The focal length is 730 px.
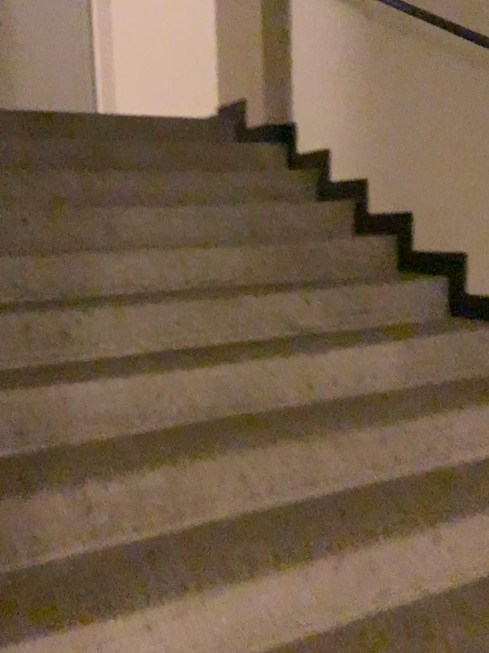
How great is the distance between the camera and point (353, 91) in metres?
3.32

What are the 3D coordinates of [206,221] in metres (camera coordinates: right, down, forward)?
(-0.16, -0.44, 3.02)

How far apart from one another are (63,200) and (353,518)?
5.74ft

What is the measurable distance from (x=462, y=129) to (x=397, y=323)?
2.59 feet

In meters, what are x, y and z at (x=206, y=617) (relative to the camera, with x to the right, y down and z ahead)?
(-0.08, 0.59, 1.49)

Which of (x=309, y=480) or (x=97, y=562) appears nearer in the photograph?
(x=97, y=562)

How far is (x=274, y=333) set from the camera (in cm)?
242

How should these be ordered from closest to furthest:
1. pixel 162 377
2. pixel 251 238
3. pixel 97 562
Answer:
pixel 97 562
pixel 162 377
pixel 251 238

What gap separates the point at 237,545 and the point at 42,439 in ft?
1.79

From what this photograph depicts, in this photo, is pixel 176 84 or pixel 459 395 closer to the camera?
pixel 459 395

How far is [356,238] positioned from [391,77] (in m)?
0.70

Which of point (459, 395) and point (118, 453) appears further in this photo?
point (459, 395)

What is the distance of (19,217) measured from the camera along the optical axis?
106 inches

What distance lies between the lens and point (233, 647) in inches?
57.1

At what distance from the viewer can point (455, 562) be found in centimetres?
176

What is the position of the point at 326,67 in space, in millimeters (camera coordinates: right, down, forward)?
(396, -1256, 3502)

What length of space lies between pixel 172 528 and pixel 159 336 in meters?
0.74

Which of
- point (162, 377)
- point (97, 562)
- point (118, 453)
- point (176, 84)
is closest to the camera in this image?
point (97, 562)

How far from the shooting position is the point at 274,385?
2.12 m

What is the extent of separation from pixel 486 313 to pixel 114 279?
1.35 metres

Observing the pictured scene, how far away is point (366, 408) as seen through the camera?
86.6 inches

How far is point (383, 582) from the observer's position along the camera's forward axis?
166cm

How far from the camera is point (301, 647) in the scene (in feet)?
4.90
